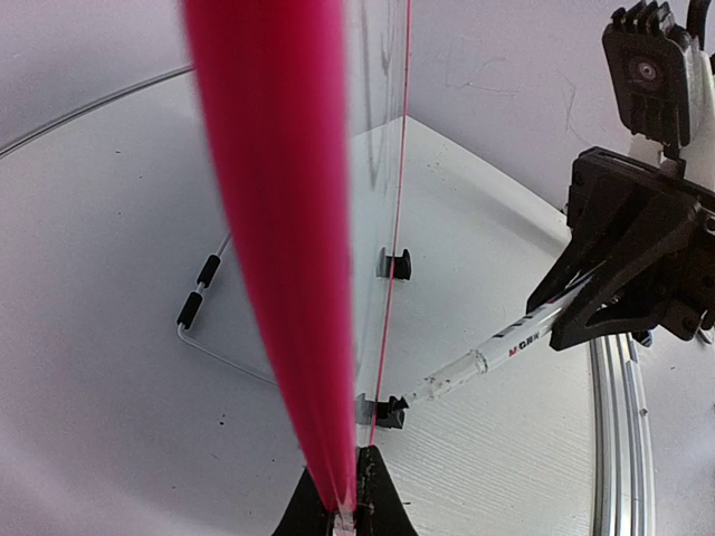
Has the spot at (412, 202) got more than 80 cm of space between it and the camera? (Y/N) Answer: N
